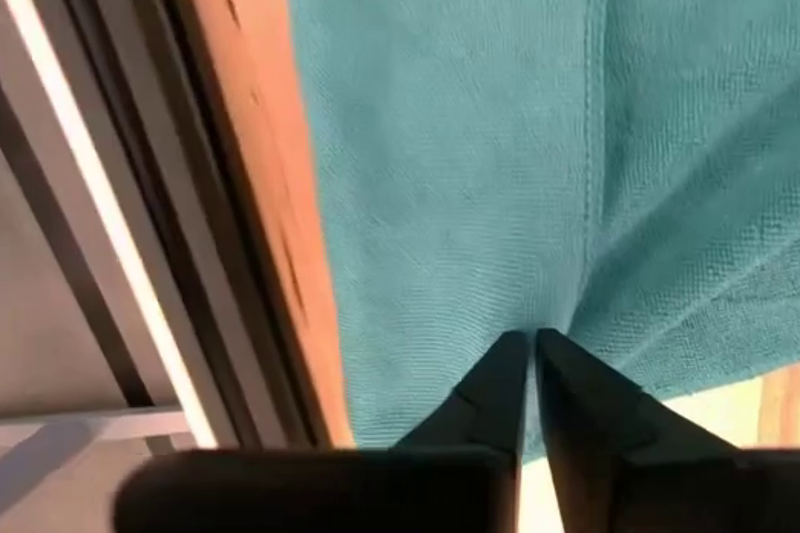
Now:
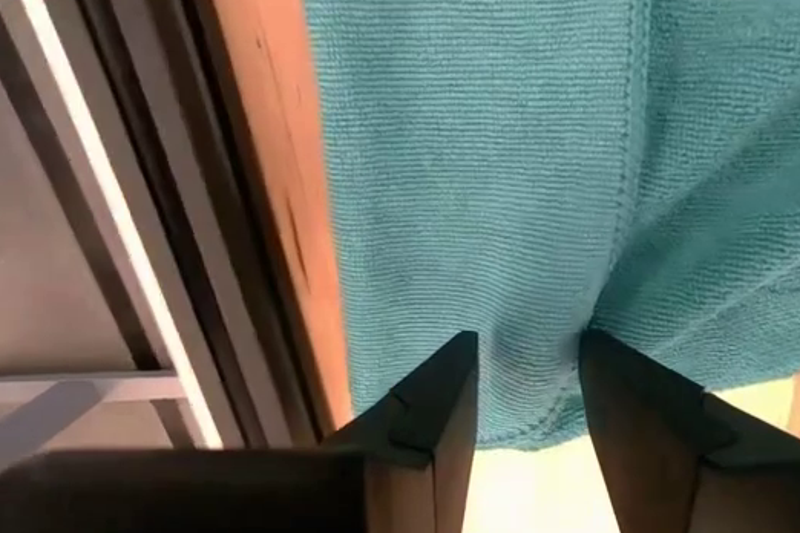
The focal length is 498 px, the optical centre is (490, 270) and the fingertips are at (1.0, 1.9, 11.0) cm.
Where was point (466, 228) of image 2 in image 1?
[452, 256]
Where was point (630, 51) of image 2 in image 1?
[587, 93]
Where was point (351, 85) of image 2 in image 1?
[341, 133]
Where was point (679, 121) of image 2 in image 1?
[635, 152]
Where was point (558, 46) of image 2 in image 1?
[523, 91]
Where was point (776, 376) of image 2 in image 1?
[740, 377]
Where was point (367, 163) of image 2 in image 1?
[358, 201]
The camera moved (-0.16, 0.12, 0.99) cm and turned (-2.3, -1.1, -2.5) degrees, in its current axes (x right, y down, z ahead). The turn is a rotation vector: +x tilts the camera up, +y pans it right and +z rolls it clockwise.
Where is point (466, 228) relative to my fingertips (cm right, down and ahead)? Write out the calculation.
In image 1: (452, 256)
Lens distortion: small
Without the rotation = (452, 256) rotated by (2.3, 1.1, 2.5) degrees = (463, 235)
Shift in y = 235 − 228 = 7 px, too small to triangulate
Estimated depth ≈ 11.0 cm
Right of the camera = (x − centre x) × depth ÷ focal length = (466 − 490) × 11.0 ÷ 498 = -0.5 cm
Down from the camera = (y − centre y) × depth ÷ focal length = (228 − 270) × 11.0 ÷ 498 = -0.9 cm
From the fingertips = (right, down, depth) − fingertips = (-0.5, -0.9, 11.0) − (1.0, 1.9, 11.0) = (-1.5, -2.8, 0.0) cm
Between the fingers? no
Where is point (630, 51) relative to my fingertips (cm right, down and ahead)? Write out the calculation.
In image 1: (587, 93)
Lens distortion: small
Without the rotation = (587, 93) rotated by (2.3, 1.1, 2.5) degrees = (607, 74)
Shift in x = 607 − 630 = -23 px
Pixels from centre = 607 − 490 = 117 px
Depth = (focal length × move right − pixels from centre × move ahead) ÷ shift = (498 × (-0.16) − 117 × 0.99) ÷ (-23) = (-79.68 − 115.83) ÷ (-23) = -195.51 ÷ (-23) = 8.5 cm
Right of the camera = (x − centre x) × depth ÷ focal length = (630 − 490) × 8.5 ÷ 498 = 2.4 cm
Down from the camera = (y − centre y) × depth ÷ focal length = (51 − 270) × 8.5 ÷ 498 = -3.7 cm
From the fingertips = (right, down, depth) − fingertips = (2.4, -3.7, 8.5) − (1.0, 1.9, 11.0) = (1.4, -5.6, -2.5) cm
Between the fingers? no
